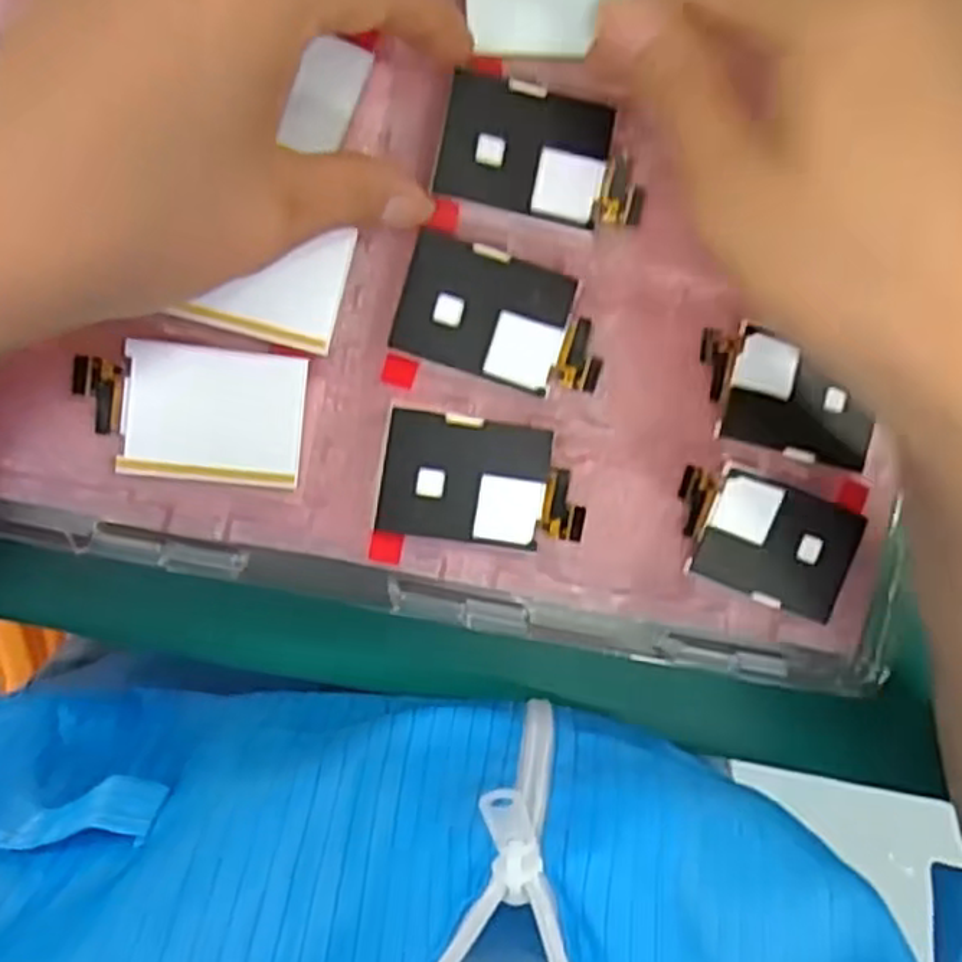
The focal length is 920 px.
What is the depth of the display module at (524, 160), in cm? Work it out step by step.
Edges: (440, 145), (643, 193)
Real size ≈ 5.7 cm
Size in the image = √((643 - 440)² + (193 - 145)²) = 209 px
Distance = focal length · real size / size in the image = 920 · 5.7 / 209 = 25.1 cm
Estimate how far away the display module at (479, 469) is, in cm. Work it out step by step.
Edges: (380, 477), (584, 508)
Real size ≈ 5.7 cm
Size in the image = √((584 - 380)² + (508 - 477)²) = 206 px
Distance = focal length · real size / size in the image = 920 · 5.7 / 206 = 25.5 cm
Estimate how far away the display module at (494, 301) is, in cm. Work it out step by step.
Edges: (402, 289), (565, 341)
Real size ≈ 4.7 cm
Size in the image = √((565 - 402)² + (341 - 289)²) = 171 px
Distance = focal length · real size / size in the image = 920 · 4.7 / 171 = 25.3 cm
